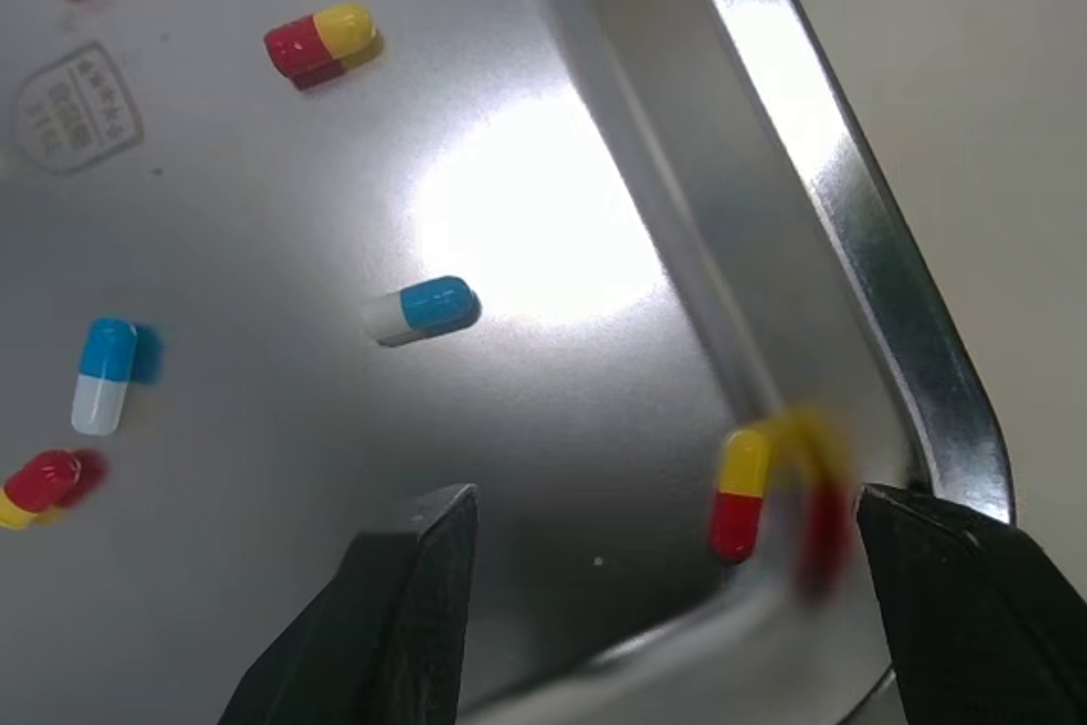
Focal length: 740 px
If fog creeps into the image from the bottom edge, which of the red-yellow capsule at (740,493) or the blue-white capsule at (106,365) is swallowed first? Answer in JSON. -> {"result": "the red-yellow capsule"}
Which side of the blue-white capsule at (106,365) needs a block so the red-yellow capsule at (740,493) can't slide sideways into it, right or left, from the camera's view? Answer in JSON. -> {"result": "right"}
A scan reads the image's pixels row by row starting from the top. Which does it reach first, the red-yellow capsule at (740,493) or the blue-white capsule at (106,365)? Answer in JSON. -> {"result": "the blue-white capsule"}
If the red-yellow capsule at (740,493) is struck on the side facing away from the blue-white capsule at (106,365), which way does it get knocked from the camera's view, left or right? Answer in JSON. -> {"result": "left"}
